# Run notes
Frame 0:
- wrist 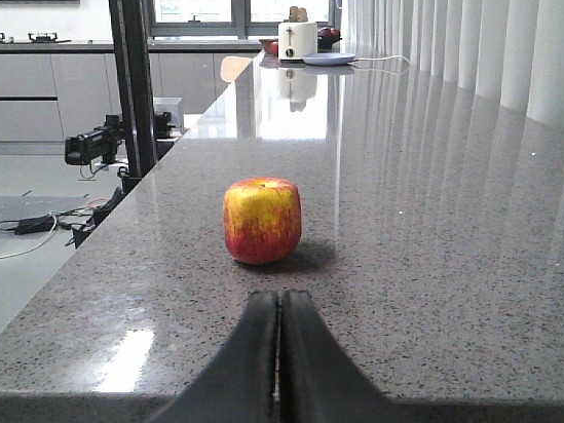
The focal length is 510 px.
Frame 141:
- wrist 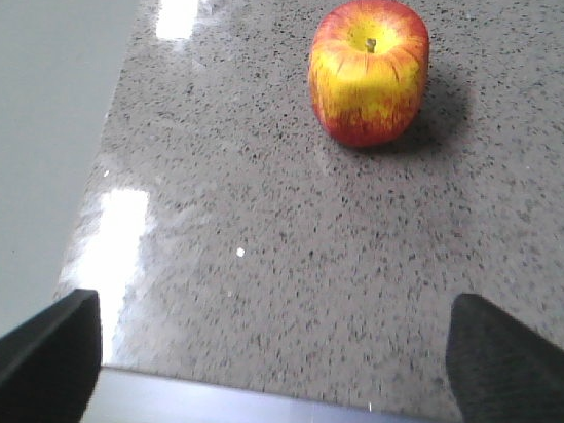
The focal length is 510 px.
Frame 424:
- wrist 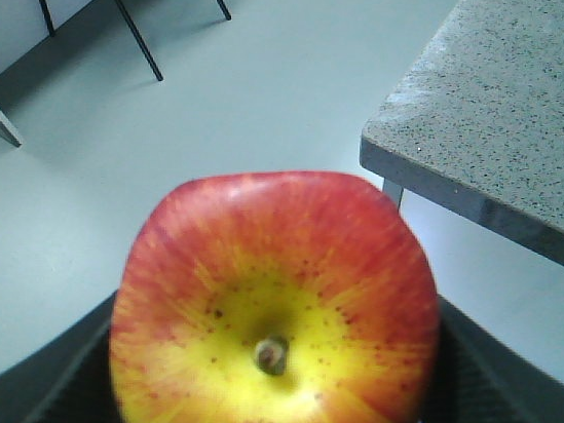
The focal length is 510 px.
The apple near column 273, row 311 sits 9.6 cm from the camera.
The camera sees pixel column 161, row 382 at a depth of 8.8 cm.
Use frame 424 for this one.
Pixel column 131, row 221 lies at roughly 137.3 cm from the camera.
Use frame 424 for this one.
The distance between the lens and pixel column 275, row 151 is 144.4 cm.
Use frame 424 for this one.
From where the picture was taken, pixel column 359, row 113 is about 148.7 cm away.
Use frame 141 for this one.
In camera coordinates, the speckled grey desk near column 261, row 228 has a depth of 30.1 cm.
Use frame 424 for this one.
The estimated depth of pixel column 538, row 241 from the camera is 36.3 cm.
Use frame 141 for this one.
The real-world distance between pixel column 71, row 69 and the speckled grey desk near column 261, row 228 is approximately 137.8 cm.
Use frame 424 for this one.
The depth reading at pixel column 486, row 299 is 120.6 cm.
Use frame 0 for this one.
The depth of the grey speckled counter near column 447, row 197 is 57.8 cm.
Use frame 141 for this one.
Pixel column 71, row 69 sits 146.8 cm from the camera.
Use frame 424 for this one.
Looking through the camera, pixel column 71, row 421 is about 8.2 cm away.
